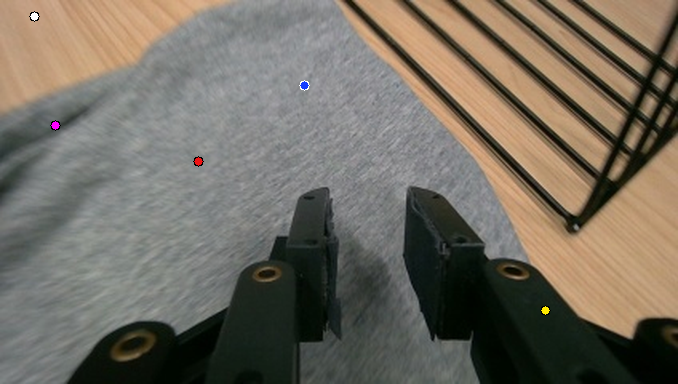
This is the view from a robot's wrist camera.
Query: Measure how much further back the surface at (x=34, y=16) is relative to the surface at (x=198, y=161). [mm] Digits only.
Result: 21
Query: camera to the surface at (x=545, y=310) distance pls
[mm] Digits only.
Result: 59
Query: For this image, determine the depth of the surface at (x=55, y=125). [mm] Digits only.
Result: 129
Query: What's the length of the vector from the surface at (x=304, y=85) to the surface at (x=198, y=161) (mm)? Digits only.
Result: 61
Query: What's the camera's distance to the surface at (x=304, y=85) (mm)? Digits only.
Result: 163
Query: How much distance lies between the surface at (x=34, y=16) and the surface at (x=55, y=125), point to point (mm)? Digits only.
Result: 66
